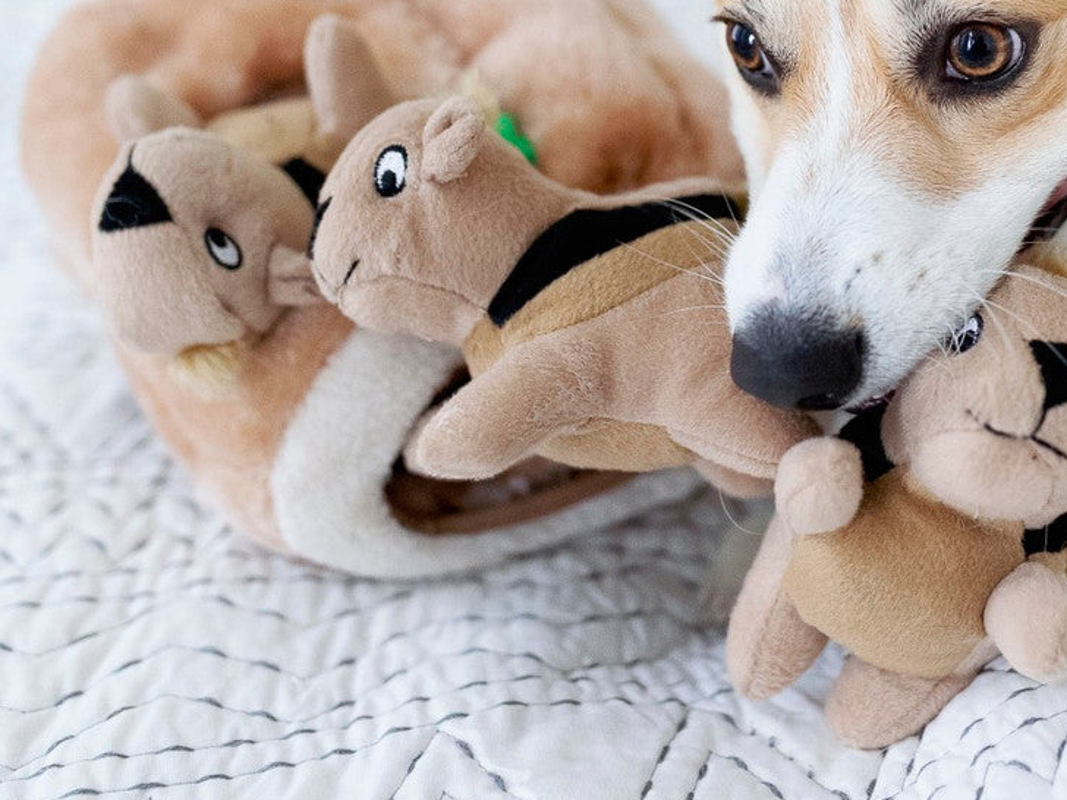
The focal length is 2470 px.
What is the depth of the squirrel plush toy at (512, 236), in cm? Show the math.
Edges: (319, 22), (768, 492)
Actual size ≈ 15.0 cm
Apparent size = √((768 − 319)² + (492 − 22)²) = 650 px
Depth = focal length × actual size ÷ apparent size = 2470 × 15.0 ÷ 650 = 57.0 cm
